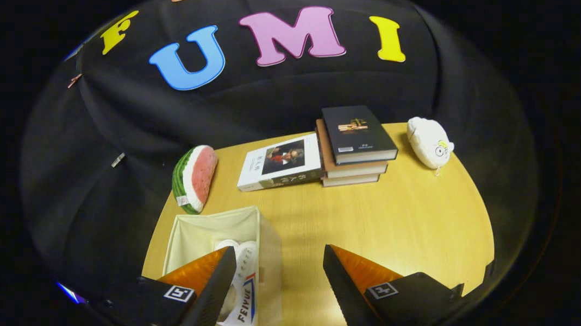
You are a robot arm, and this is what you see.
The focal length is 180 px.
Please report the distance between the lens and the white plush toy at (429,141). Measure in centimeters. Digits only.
41.3

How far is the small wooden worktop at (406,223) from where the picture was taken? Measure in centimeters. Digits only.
34.9

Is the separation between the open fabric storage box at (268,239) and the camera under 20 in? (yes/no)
yes

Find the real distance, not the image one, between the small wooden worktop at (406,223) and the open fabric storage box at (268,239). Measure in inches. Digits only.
13.1

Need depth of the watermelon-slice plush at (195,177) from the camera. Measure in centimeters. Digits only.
52.8

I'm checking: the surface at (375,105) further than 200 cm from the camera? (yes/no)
no

